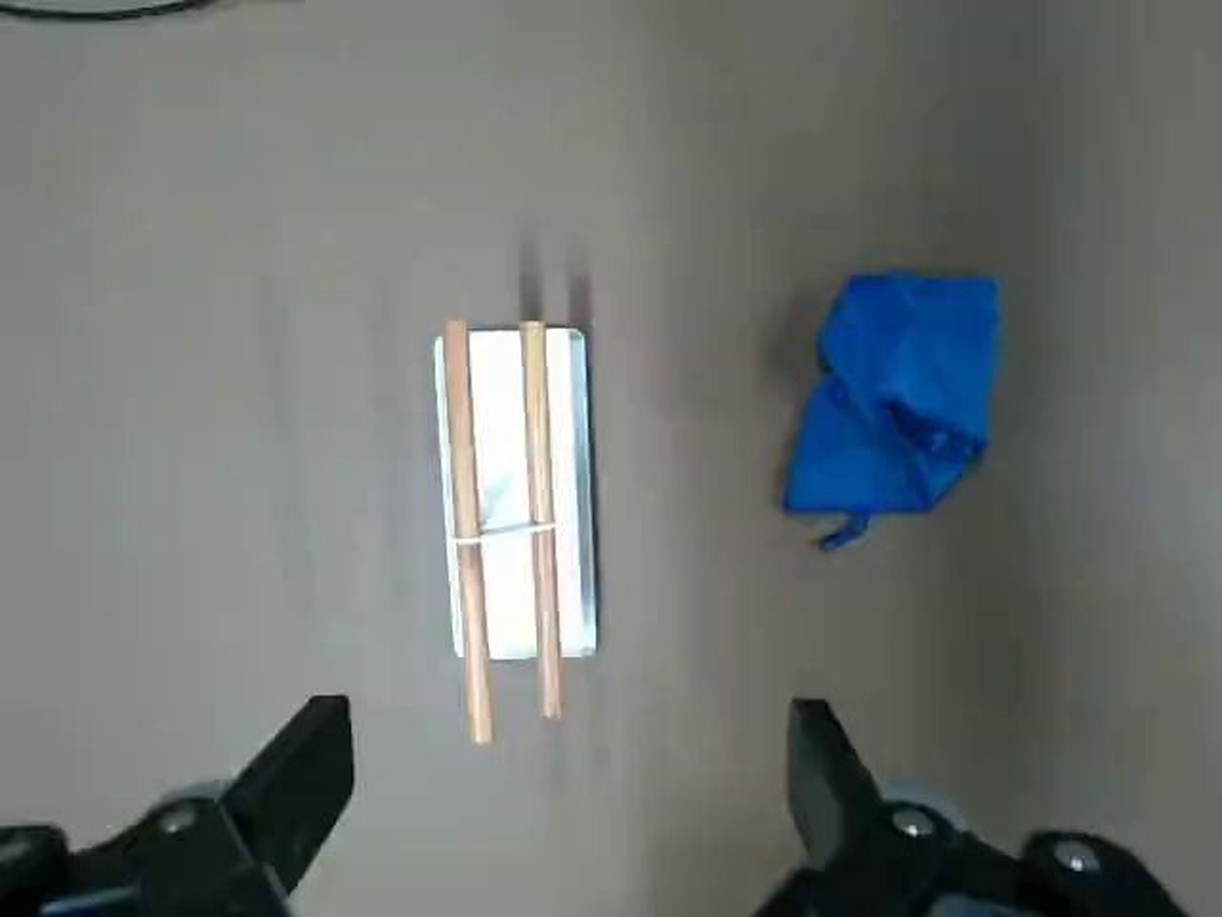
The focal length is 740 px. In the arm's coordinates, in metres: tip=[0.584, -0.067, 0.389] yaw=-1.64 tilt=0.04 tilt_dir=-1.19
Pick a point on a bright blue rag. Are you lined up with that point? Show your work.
Bright blue rag: pixel (892, 430)
Where the gripper would land: (592, 481)
Gap right in the picture ≈ 0.216 m
Gap up in the picture ≈ 0.036 m
Picture right, in the arm's axes = (cos(yaw), sin(yaw)) = (cos(-1.64), sin(-1.64)) = (-0.069, -0.998)
Picture up, in the arm's axes = (-sin(yaw), cos(yaw)) = (0.998, -0.069)
Move = gap right · picture right + gap up · picture up = 0.216 · (-0.069, -0.998) + 0.036 · (0.998, -0.069) = (0.021, -0.218) m
Target = tip + move = (0.584, -0.067) + (0.021, -0.218) = (0.605, -0.285) m
Length of the move = √(0.021² + (-0.218)²) = 0.219 m
Lined up (within 0.02 m)? 0.219 ≥ 0.02, so no
